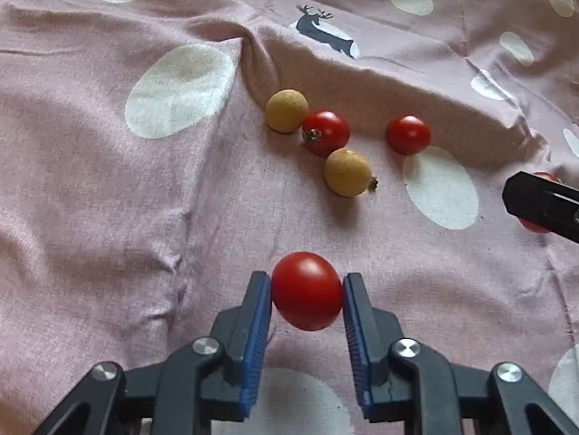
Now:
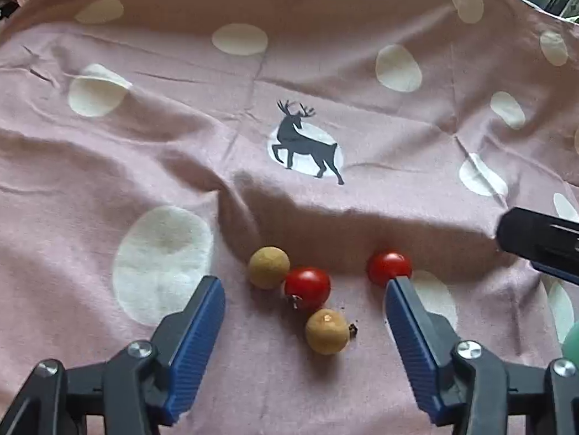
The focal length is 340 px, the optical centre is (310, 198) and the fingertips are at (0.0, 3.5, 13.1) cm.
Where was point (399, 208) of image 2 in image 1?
[415, 82]
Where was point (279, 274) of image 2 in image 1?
[297, 115]
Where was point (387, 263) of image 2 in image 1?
[405, 125]
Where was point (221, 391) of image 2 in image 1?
[226, 222]
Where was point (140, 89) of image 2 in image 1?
out of view
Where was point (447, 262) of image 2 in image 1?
[463, 144]
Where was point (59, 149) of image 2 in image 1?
[86, 19]
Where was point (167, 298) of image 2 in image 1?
[180, 112]
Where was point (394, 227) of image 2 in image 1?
[411, 94]
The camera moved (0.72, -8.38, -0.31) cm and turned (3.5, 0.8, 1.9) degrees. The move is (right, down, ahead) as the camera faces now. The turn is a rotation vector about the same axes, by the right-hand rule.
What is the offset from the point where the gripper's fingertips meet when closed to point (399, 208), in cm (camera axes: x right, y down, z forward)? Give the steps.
Same point in image 1: (415, 82)
Lens distortion: too large to triangulate
Estimated depth ≈ 24.7 cm
Right of the camera = (x - centre x) · depth / focal length = (399 - 310) · 24.7 / 340 = 6.5 cm
Down from the camera = (y - centre y) · depth / focal length = (208 - 198) · 24.7 / 340 = 0.7 cm
From the fingertips = (right, down, depth) - fingertips = (6.5, 0.7, 24.7) - (0.0, 3.5, 13.1) = (6.5, -2.8, 11.6) cm
Between the fingers? no
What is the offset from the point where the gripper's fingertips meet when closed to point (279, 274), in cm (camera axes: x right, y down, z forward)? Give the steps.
Same point in image 1: (297, 115)
Lens distortion: small
With the camera's turn undone = (297, 115) rotated by (-3.5, -0.8, -1.9) degrees = (290, 137)
Parallax in y = 137 - 274 = -137 px
Pixels from centre = 137 - 198 = -61 px
Depth = (focal length · move down - pixels from centre · move ahead) / parallax = (340 · (-8.38) - (-61) · (-0.31)) / (-137) = (-2849.2 - 18.91) / (-137) = -2868.11 / (-137) = 20.9 cm
Right of the camera ≈ -2.0 cm
Down from the camera ≈ 4.8 cm
From the fingertips = (right, down, depth) - fingertips = (-2.0, 4.8, 20.9) - (0.0, 3.5, 13.1) = (-2.0, 1.3, 7.8) cm
Between the fingers? no
